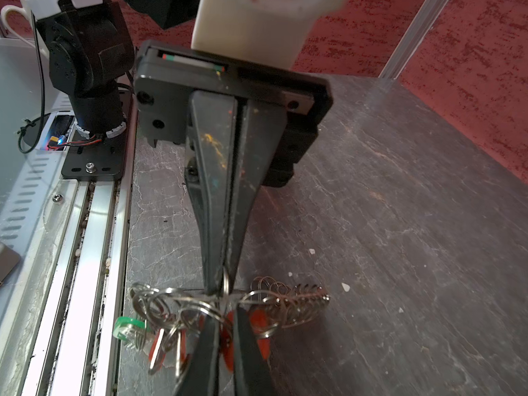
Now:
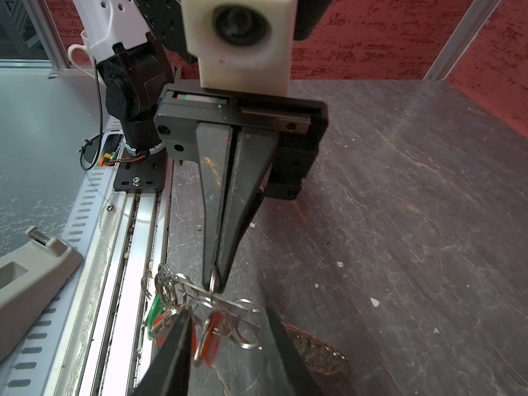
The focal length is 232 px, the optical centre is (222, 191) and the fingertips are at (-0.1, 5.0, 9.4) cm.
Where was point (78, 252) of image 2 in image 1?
[15, 251]
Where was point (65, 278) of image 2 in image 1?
out of view
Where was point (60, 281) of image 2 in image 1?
out of view
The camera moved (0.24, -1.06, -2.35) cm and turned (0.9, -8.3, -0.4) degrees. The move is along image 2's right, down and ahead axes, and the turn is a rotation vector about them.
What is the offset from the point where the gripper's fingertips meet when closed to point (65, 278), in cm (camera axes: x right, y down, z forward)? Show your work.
Match in image 1: out of view, so can't triangulate
Depth ~ 25.0 cm
Right of the camera ~ -17.1 cm
Down from the camera ~ 8.9 cm
From the fingertips = (right, down, depth) - fingertips = (-17.1, 8.9, 25.0) - (-0.1, 5.0, 9.4) = (-17.0, 3.9, 15.6) cm
Between the fingers? no
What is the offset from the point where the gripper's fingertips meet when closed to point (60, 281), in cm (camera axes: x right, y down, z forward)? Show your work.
Match in image 1: out of view, so can't triangulate
Depth ~ 24.6 cm
Right of the camera ~ -17.3 cm
Down from the camera ~ 9.0 cm
From the fingertips = (right, down, depth) - fingertips = (-17.3, 9.0, 24.6) - (-0.1, 5.0, 9.4) = (-17.2, 4.0, 15.2) cm
Between the fingers? no
